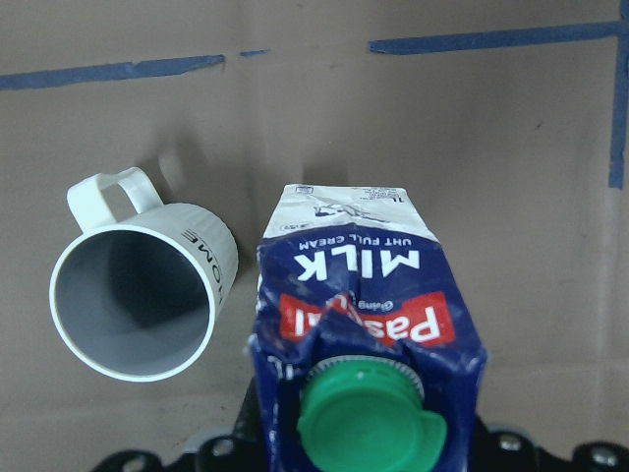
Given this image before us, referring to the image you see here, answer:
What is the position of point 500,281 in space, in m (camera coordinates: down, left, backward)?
(0.033, -0.133, -0.331)

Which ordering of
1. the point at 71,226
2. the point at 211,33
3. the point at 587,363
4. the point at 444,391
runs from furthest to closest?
the point at 587,363 → the point at 71,226 → the point at 211,33 → the point at 444,391

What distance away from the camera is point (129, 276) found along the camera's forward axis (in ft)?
0.984

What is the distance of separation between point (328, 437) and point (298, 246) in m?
0.063

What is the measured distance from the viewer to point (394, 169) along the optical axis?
311mm

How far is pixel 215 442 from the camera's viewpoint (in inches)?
4.34

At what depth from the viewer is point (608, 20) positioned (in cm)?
29.3

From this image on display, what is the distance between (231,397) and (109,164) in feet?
0.626

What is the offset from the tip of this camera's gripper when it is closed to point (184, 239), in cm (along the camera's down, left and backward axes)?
(-5.6, 7.9, -7.2)

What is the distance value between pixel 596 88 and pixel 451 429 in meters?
0.278

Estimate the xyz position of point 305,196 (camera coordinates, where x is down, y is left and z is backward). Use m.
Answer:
(-0.018, 0.005, -0.207)

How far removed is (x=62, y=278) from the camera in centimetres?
22.7

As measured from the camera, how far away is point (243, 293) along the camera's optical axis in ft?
1.081

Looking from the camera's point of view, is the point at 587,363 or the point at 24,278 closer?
the point at 24,278

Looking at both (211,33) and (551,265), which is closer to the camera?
(211,33)

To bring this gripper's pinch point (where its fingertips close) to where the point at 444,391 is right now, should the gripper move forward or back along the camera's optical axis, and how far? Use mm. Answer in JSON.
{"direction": "back", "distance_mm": 37}

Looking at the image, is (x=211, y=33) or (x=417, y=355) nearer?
(x=417, y=355)

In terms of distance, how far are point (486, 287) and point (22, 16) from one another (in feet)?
1.172

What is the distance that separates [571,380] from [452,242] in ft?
0.486

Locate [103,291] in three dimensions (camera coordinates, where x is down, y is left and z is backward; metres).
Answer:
(0.032, 0.124, -0.266)

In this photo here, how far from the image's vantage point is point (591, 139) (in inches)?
12.19

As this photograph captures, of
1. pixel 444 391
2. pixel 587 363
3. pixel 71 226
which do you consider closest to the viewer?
pixel 444 391

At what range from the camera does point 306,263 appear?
0.150 m

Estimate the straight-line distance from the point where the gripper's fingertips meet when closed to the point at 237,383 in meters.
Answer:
0.205

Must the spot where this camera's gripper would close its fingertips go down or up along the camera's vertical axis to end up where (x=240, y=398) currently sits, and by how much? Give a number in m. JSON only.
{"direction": "down", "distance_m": 0.066}

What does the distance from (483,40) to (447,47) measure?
2.3cm

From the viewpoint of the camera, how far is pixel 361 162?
31.0cm
